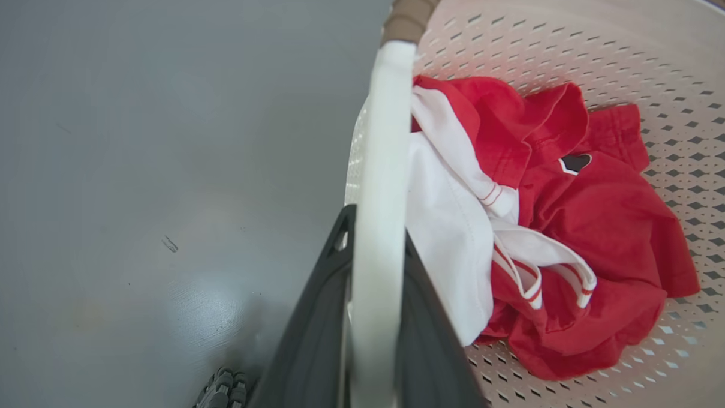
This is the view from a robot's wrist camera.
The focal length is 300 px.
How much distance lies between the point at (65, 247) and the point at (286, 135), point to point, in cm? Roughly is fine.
17 centimeters or so.

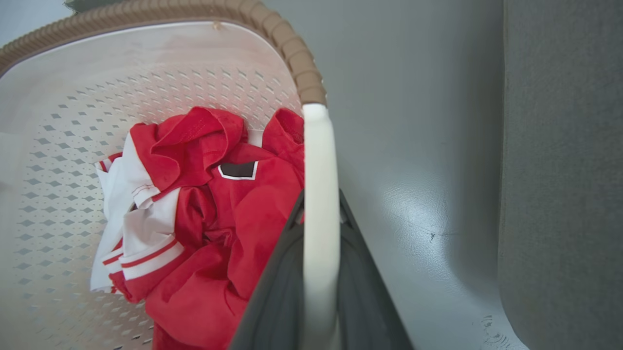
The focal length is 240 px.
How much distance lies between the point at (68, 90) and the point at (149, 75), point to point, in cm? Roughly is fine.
8 centimeters or so.

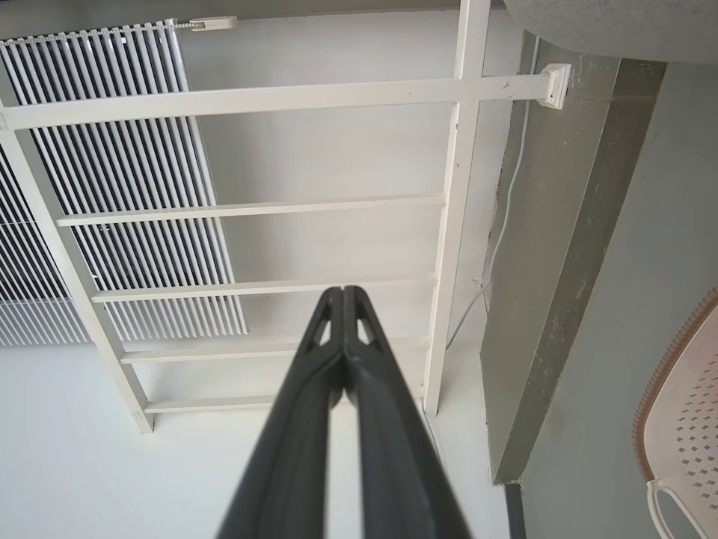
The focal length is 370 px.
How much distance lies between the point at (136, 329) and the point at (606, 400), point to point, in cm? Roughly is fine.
115 centimeters or so.

